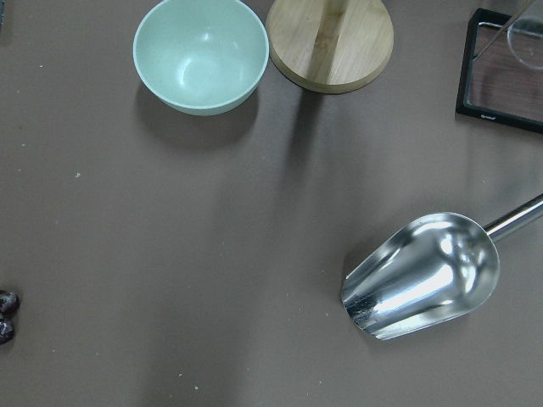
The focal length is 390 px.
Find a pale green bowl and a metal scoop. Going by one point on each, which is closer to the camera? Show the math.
Pale green bowl: at (200, 52), depth ~ 43.8 cm
Metal scoop: at (424, 275), depth ~ 38.0 cm
Comparison: 38.0 < 43.8
Closer: metal scoop
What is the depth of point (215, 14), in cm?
42.2
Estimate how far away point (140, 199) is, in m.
0.410
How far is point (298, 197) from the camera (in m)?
0.417
